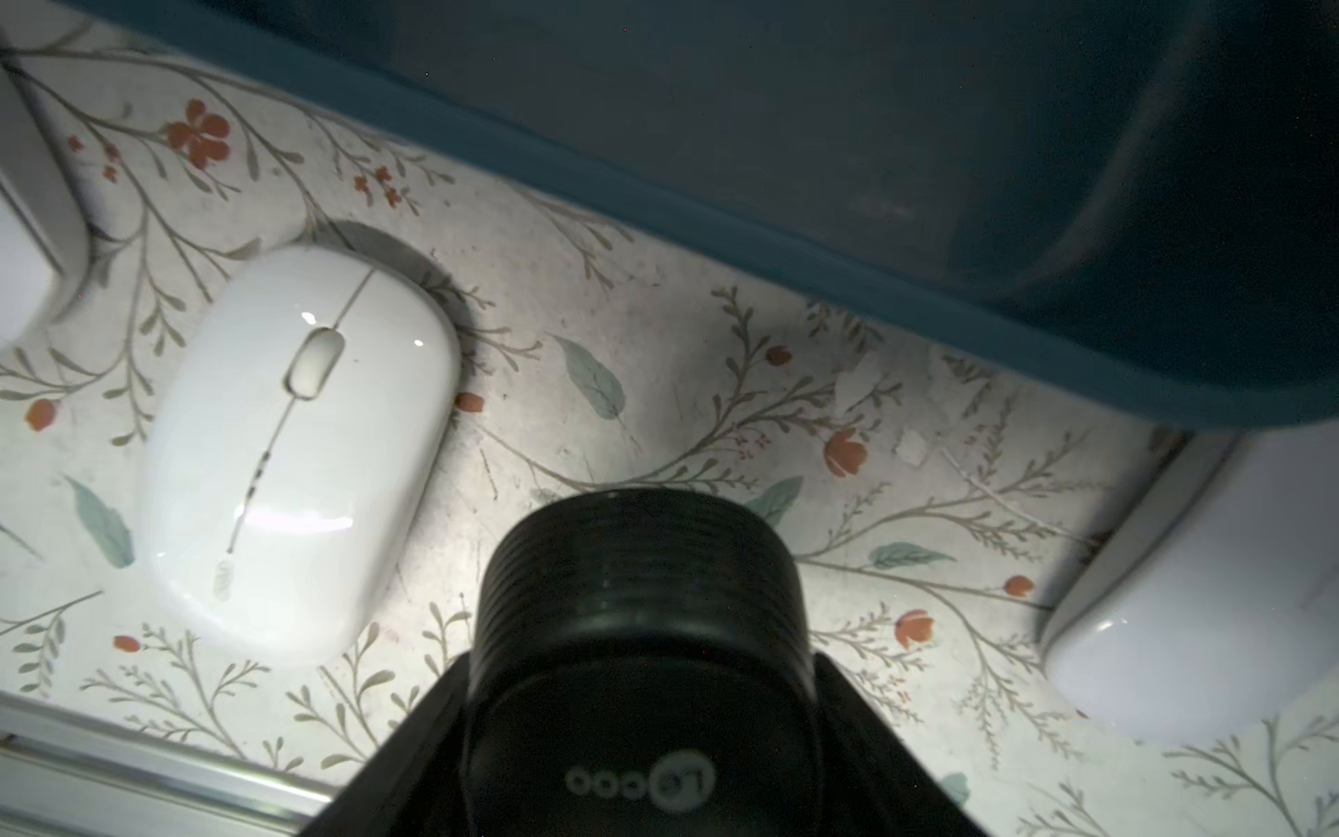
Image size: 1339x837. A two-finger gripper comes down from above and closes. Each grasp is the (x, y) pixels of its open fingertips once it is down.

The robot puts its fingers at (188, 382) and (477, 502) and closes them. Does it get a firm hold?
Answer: Yes

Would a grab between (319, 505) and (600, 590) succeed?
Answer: No

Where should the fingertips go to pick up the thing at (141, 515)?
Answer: [[197, 267], [532, 380]]

